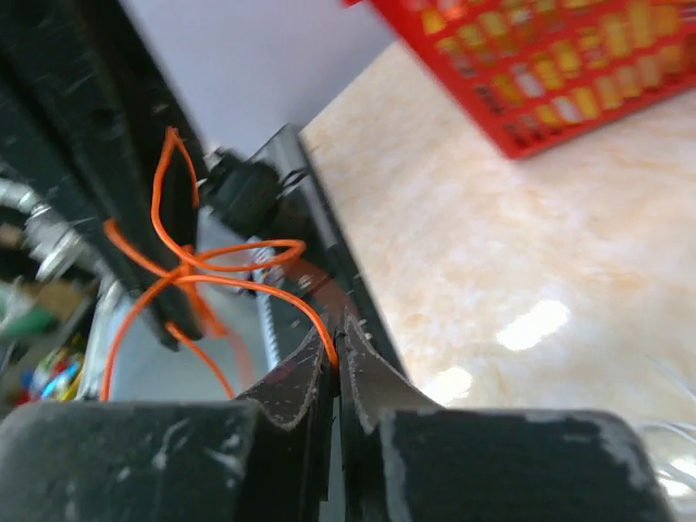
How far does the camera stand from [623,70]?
31.0cm

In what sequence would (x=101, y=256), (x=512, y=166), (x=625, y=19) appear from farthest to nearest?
(x=512, y=166) → (x=625, y=19) → (x=101, y=256)

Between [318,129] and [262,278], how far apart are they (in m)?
0.280

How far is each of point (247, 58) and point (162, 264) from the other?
0.642 meters

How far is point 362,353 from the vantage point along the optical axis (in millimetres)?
104

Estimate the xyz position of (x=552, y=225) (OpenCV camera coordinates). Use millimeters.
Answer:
(170, -32, 351)

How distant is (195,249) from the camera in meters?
0.184

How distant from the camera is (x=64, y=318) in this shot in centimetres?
220.2

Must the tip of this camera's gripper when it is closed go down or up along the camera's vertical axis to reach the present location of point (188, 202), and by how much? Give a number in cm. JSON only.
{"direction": "up", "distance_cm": 4.7}

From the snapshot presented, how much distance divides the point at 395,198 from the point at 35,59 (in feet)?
1.309

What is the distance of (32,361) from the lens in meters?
2.442

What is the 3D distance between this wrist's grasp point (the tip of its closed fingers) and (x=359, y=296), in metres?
0.305

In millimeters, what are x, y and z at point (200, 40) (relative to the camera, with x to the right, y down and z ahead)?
(-228, -347, 654)

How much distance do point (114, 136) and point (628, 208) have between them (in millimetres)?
340

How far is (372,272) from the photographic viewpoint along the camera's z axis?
0.460 meters

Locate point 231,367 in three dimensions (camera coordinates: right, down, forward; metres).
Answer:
(-0.146, 0.128, 0.532)

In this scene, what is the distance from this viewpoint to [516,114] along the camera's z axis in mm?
347

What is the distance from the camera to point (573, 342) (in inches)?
11.75

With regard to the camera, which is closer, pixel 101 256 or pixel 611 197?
pixel 101 256

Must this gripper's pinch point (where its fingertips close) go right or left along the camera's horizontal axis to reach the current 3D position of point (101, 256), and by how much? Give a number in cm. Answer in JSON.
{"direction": "left", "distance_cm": 8.0}

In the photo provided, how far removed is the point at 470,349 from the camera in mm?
346

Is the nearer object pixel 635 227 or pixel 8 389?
pixel 635 227

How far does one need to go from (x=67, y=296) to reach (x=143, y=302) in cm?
244.3

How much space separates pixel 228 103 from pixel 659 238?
0.658 m

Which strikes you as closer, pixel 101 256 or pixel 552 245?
pixel 101 256

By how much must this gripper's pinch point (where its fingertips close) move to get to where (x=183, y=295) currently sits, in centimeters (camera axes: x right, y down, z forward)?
(-5.5, -0.9, 0.3)

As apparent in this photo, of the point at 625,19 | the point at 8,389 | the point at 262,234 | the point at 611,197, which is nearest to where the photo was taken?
the point at 625,19
